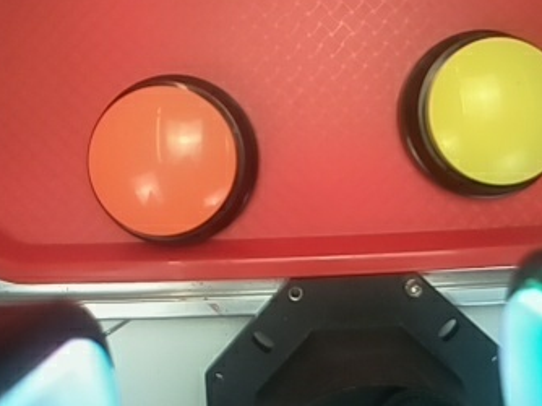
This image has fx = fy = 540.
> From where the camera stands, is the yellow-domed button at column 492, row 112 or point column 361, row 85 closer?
yellow-domed button at column 492, row 112
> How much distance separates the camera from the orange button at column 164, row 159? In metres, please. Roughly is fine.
0.25
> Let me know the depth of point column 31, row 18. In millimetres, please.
287
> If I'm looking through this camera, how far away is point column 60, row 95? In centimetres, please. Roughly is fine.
29
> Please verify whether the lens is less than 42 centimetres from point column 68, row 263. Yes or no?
yes
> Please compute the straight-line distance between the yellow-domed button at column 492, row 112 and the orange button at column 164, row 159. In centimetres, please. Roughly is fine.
15
